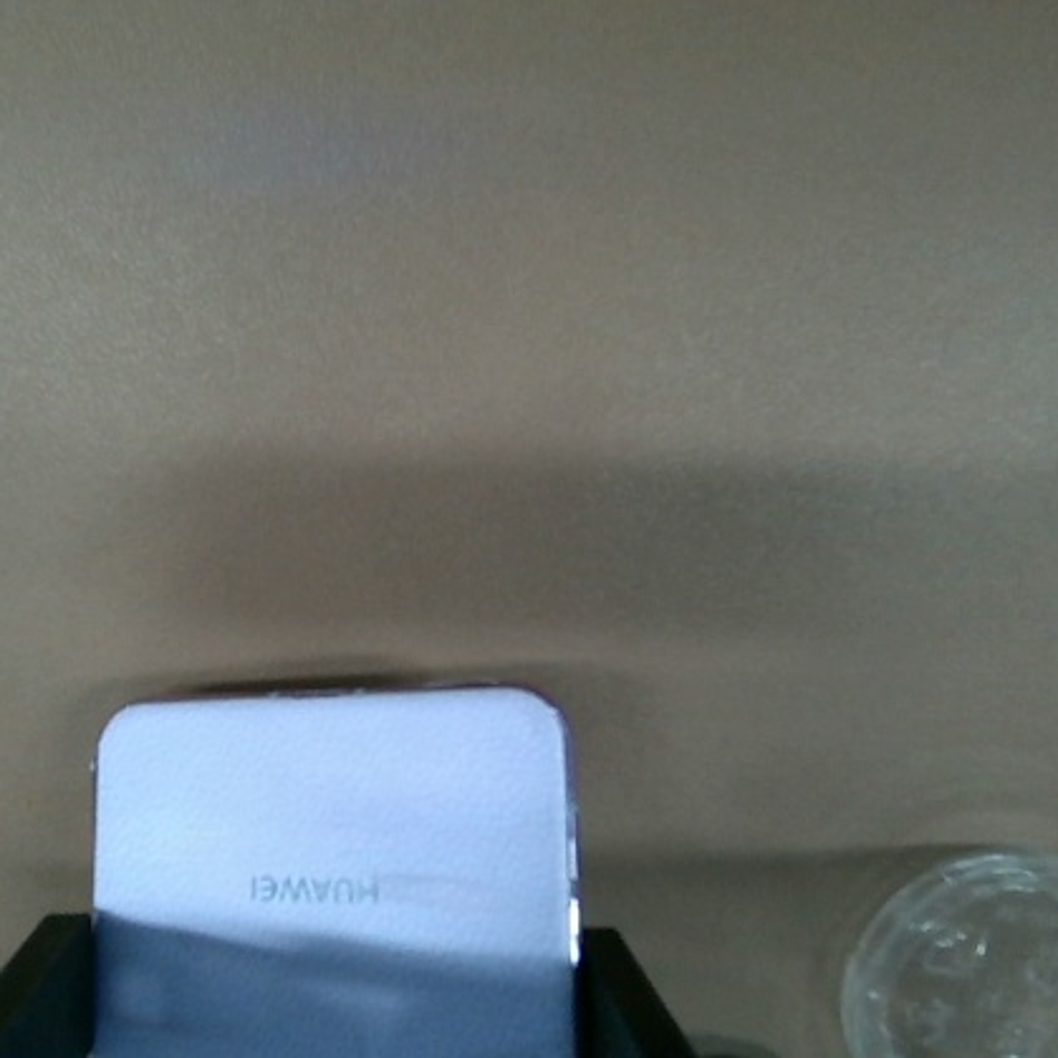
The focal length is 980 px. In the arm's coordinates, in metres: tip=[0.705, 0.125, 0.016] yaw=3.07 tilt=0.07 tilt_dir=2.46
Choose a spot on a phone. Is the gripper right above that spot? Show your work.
Phone: at (337, 874)
Where the gripper would land: (343, 958)
Gap right in the image ≈ 0.000 m
Gap up in the image ≈ 0.024 m
Image right, in the arm's axes = (cos(yaw), sin(yaw)) = (cos(3.07), sin(3.07)) = (-0.997, 0.072)
Image up, in the arm's axes = (-sin(yaw), cos(yaw)) = (-0.072, -0.997)
Move = gap right × image right + gap up × image up = 0.000 × (-0.997, 0.072) + 0.024 × (-0.072, -0.997) = (-0.002, -0.024) m
New position = tip + move = (0.705, 0.125) + (-0.002, -0.024) = (0.703, 0.101) m
Length of the move = √((-0.002)² + (-0.024)²) = 0.024 m
Lined up (within 0.02 m)? 0.024 ≥ 0.02, so no
